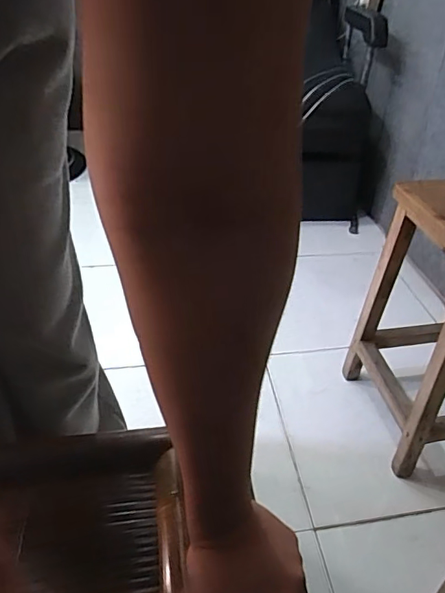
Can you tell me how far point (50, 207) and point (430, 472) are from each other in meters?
0.85

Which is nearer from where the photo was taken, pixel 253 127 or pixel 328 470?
pixel 253 127

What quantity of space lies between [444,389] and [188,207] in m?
0.73

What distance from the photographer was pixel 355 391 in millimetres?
1121

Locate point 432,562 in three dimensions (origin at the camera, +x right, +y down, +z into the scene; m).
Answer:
(0.380, 0.483, 0.769)

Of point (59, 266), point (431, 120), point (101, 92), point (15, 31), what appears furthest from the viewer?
point (431, 120)

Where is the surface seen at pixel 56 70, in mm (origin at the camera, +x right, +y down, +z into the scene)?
(-147, -198, 490)

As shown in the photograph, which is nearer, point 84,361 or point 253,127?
point 253,127

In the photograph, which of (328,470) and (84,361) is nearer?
(84,361)

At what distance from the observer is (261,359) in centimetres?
26.1

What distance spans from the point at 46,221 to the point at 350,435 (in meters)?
0.82

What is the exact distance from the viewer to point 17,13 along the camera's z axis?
450mm

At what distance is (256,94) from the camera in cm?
20.4

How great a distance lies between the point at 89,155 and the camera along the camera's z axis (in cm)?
21.6

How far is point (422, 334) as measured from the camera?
109.2 centimetres

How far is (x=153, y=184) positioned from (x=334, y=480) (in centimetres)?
98.1

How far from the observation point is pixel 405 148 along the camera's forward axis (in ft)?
4.87

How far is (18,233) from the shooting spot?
51.5 cm

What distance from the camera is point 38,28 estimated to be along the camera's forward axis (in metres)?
0.46

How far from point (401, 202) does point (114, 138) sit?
74.5 cm

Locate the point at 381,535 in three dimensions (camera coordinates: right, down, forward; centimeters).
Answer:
(32.2, 48.5, 87.8)

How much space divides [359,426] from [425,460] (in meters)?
0.17

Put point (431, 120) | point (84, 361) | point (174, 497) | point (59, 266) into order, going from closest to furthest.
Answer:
point (174, 497) < point (59, 266) < point (84, 361) < point (431, 120)
